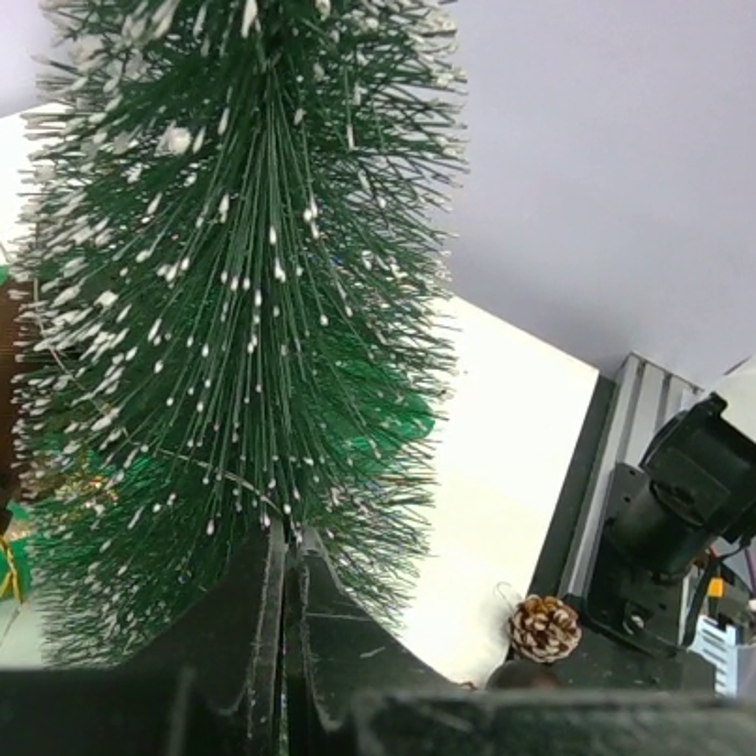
To bring the brown pine cone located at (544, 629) horizontally closer to the tree, is moving it leftward in the image the wrong way?
Answer:
no
If both were the same real size, which would look smaller in the photo: the tree or the brown pine cone?
Answer:
the brown pine cone
For someone standing behind the camera and facing the same way, is the brown pine cone to their left or right of the tree?
Answer:
right
